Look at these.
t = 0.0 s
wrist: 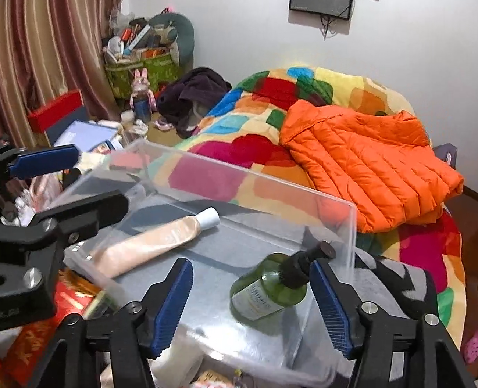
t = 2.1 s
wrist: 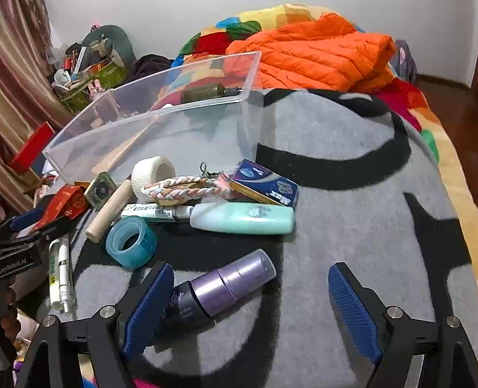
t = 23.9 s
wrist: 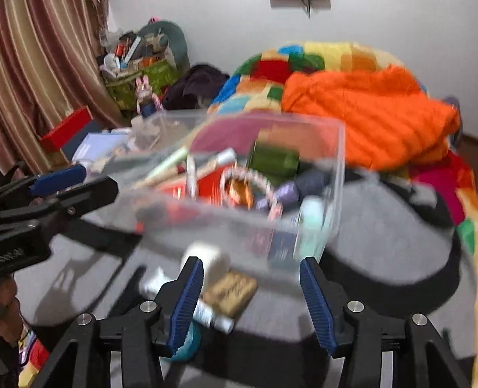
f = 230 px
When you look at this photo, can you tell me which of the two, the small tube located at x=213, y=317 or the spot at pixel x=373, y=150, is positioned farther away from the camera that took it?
The spot at pixel x=373, y=150.
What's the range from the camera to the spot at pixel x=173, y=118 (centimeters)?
30.4 cm.
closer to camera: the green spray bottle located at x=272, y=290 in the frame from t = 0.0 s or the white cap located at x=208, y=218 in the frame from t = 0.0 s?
The green spray bottle.
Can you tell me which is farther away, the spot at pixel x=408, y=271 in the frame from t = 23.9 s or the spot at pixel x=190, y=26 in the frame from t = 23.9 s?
The spot at pixel x=190, y=26 in the frame from t = 23.9 s.
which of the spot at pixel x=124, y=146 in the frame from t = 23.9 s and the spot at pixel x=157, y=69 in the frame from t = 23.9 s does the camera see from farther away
The spot at pixel x=157, y=69 in the frame from t = 23.9 s.
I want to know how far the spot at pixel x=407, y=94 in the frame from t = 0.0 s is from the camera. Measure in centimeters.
116.6 cm.
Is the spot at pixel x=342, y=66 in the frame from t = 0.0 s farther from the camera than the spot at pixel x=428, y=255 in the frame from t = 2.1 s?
Yes.
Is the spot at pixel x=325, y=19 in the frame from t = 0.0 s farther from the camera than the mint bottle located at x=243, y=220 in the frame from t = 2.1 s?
Yes.
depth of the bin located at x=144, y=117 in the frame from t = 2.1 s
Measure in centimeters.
16.4 cm.
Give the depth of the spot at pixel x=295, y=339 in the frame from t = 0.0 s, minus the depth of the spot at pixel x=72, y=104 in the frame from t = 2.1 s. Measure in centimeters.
-127.8 cm.
